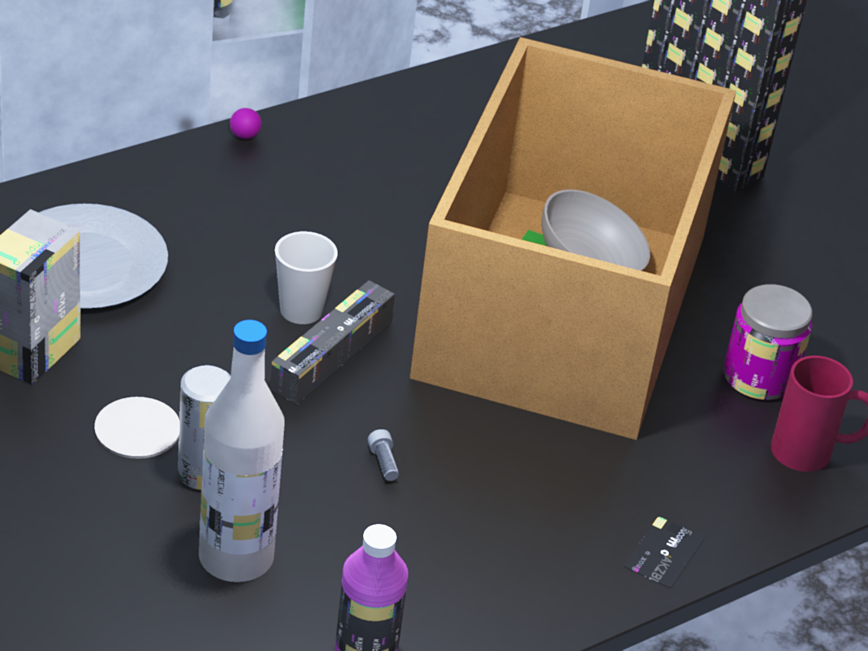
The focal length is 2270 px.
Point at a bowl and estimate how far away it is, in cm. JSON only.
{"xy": [593, 229], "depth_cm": 271.4}
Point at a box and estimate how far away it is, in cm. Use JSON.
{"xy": [38, 294], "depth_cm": 239.1}
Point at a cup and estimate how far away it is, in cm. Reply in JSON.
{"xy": [304, 275], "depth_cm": 251.8}
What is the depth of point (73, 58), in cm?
330.5
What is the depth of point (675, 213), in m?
2.74
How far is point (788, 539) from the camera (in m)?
2.40
